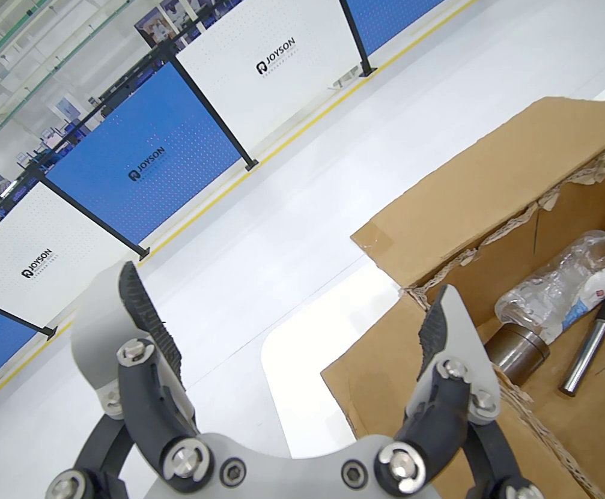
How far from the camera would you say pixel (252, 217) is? The camera is 219.6 centimeters from pixel (252, 217).
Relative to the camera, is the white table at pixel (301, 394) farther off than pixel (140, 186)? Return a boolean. false
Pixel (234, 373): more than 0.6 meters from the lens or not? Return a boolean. true
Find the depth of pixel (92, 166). It's about 233.8 centimeters away.
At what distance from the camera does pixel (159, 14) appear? That's 682.8 centimeters.
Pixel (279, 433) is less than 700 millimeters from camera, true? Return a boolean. false
